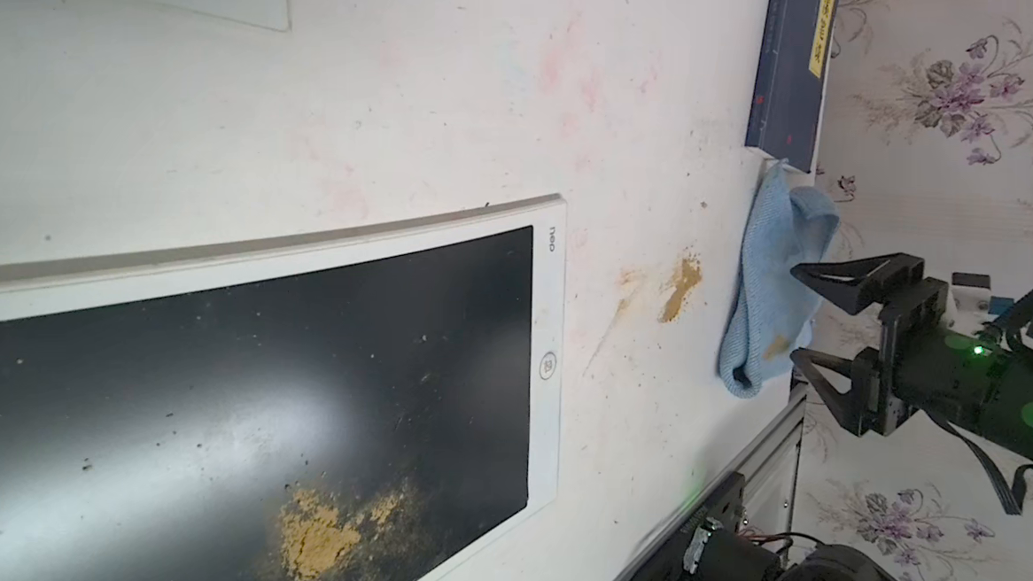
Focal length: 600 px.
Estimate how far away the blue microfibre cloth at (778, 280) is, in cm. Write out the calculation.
True size ≈ 17.4 cm
Opposite edges: (752, 397), (801, 186)
Size in the image = √((801 - 752)² + (397 - 186)²) = 217 px
Distance from the camera = focal length × true size / size in the image = 600 × 17.4 / 217 = 48.1 cm
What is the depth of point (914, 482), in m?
0.68
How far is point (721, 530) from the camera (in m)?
0.50
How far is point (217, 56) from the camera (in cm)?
16.7
